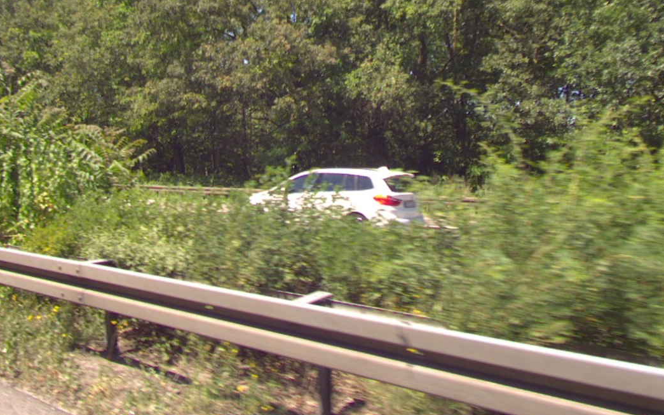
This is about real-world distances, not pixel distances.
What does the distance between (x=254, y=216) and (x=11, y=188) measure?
270 cm

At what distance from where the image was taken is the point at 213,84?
30145mm

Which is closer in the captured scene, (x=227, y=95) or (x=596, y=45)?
(x=596, y=45)

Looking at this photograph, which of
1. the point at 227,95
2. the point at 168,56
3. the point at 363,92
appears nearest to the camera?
the point at 363,92

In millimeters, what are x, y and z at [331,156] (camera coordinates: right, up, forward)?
(-95, 2507, 32065)

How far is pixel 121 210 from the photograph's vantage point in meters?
5.96

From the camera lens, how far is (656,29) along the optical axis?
947 inches

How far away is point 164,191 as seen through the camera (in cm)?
555

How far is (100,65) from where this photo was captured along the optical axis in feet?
130

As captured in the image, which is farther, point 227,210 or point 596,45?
point 596,45

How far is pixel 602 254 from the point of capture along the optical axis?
9.93ft

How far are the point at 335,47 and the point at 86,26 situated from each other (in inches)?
812

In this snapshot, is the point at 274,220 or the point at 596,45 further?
the point at 596,45

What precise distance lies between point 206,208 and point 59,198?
2.05 m

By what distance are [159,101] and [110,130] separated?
30316mm

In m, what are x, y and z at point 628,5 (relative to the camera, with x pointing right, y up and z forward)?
(12.00, 8.06, 26.99)

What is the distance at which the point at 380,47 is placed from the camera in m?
29.3

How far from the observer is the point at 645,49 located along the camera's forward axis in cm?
2559

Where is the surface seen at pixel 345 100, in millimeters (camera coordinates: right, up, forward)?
(632, 5159, 31562)

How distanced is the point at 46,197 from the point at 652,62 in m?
23.9

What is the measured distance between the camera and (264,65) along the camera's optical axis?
3014cm

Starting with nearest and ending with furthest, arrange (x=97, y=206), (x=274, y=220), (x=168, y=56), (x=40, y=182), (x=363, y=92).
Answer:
(x=274, y=220) < (x=97, y=206) < (x=40, y=182) < (x=363, y=92) < (x=168, y=56)

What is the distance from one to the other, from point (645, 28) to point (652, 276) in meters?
25.7
